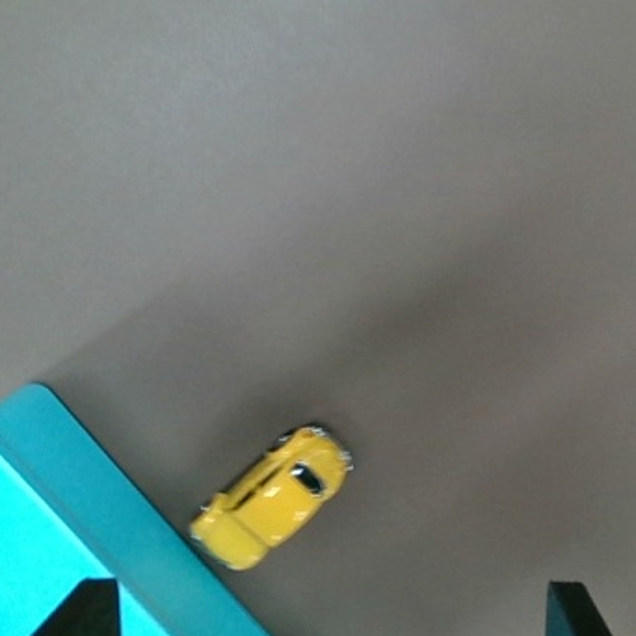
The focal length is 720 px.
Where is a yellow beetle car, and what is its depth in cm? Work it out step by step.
Pixel: (278, 495)
Edge pixels: (210, 553), (337, 441)
Apparent size = √((337 − 210)² + (553 − 441)²) = 169 px
Physical size ≈ 10.5 cm
Distance from the camera = focal length × physical size ÷ apparent size = 720 × 10.5 ÷ 169 = 44.7 cm
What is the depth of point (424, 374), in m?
0.457
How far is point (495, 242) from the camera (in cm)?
44.0
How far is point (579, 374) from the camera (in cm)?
47.0
